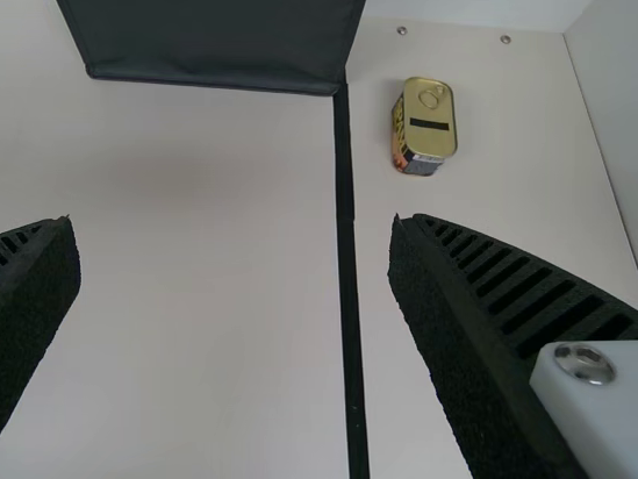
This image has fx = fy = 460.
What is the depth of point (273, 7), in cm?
43.3
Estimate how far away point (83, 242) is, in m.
0.447
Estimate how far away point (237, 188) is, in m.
0.483
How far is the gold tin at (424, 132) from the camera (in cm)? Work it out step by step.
Actual span ~ 10.7 cm
Endpoints: (424, 78), (424, 174)
Apparent span = 174 - 78 = 96 px
Depth = focal length * actual span / apparent span = 460 * 10.7 / 96 = 51.3 cm
